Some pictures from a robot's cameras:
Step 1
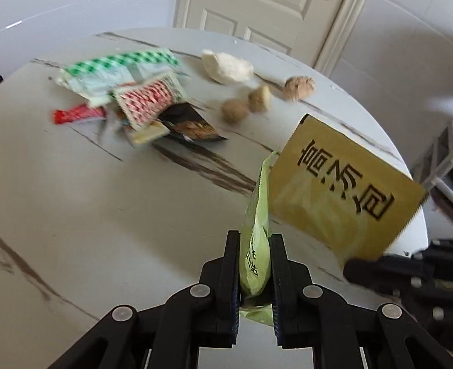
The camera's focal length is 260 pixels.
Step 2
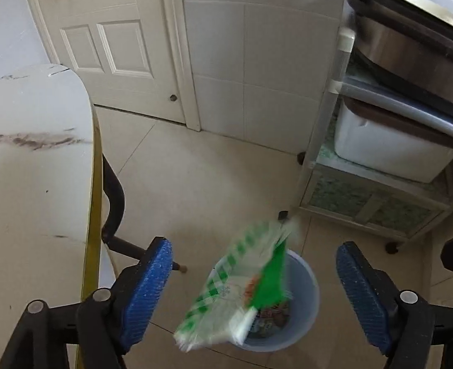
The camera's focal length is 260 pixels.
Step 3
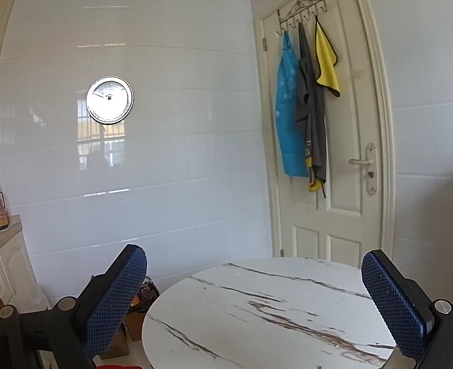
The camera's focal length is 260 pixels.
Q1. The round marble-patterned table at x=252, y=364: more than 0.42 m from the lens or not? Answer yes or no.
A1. No

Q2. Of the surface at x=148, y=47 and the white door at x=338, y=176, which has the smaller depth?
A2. Looks like the white door at x=338, y=176.

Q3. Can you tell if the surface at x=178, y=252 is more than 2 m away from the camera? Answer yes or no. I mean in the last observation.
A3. No

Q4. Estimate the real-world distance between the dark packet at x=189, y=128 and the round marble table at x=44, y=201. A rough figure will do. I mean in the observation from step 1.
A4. Close to 0.14 m.

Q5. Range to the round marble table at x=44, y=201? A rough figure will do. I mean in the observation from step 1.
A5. Looks like 0.18 m.

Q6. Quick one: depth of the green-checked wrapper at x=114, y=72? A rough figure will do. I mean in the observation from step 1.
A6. Close to 0.20 m.

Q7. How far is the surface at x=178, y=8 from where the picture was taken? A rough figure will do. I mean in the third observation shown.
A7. That's 1.33 m.

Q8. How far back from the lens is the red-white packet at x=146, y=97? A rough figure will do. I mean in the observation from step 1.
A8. Close to 0.21 m.

